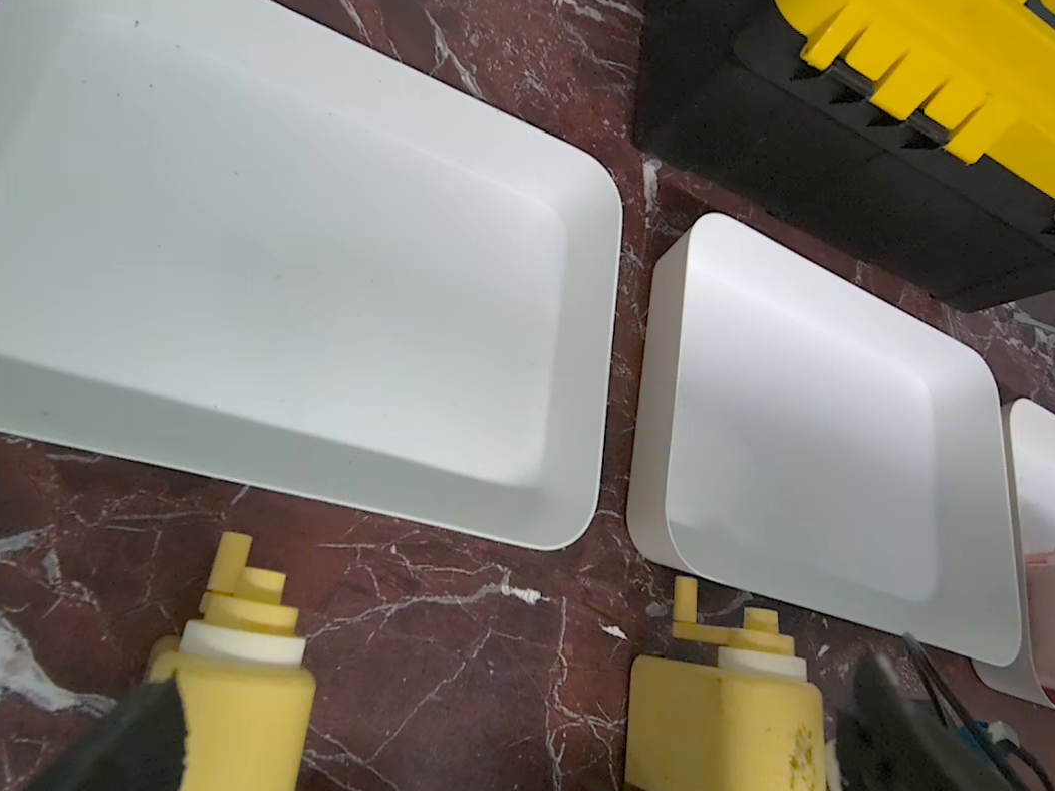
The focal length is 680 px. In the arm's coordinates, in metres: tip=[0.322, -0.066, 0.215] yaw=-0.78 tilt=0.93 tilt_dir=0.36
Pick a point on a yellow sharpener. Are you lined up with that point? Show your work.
Yellow sharpener: pixel (236, 764)
Where the gripper would land if lowered vertically: (300, 645)
Offset right in the image: about -0.015 m
Offset up in the image: about -0.026 m
Image right, in the arm's axes = (cos(yaw), sin(yaw)) = (cos(-0.78), sin(-0.78)) = (0.711, -0.703)
Image up, in the arm's axes = (-sin(yaw), cos(yaw)) = (0.703, 0.711)
Move = offset right * image right + offset up * image up = -0.015 * (0.711, -0.703) + (-0.026) * (0.703, 0.711) = (-0.029, -0.008) m
Target = tip + move = (0.322, -0.066) + (-0.029, -0.008) = (0.293, -0.074) m
Length of the move = sqrt((-0.029)^2 + (-0.008)^2) = 0.030 m
Lined up (within 0.02 m)? 0.030 >= 0.02, so no
